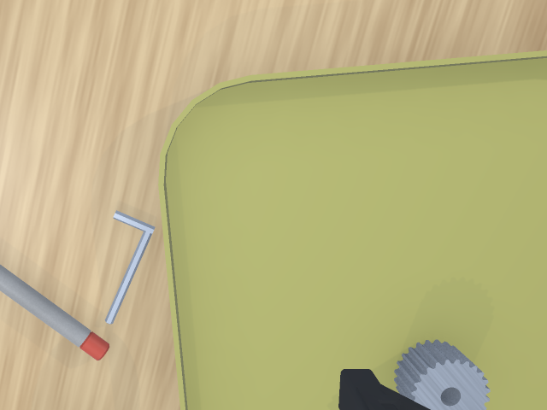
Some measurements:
Query: To aim at the tray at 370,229, where should the TCP go, across and up or down?
Result: 94 mm to the right / 23 mm up
Query: From the TCP, which is closer: the gear or the pen?
Result: the pen
Query: Should you shift left or right to be lined up with the surface at 27,128?
Result: left
Query: If the gripper moves 50 mm in the direction it points, is it still short of the tray, or not?
Result: yes
Query: In a straight line, how far is the hex key from the fingertips?
Result: about 112 mm
Query: Under 100 mm from my fingertips to the surface at 465,324?
Result: no
